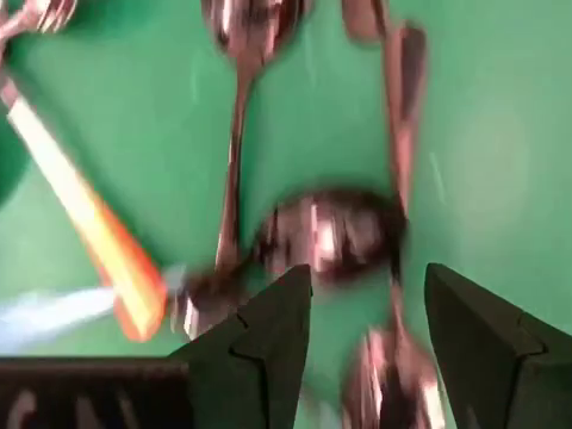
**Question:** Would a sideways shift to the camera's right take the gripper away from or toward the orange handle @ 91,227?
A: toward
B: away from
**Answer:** B

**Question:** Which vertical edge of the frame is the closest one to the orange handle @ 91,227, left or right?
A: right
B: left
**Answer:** B

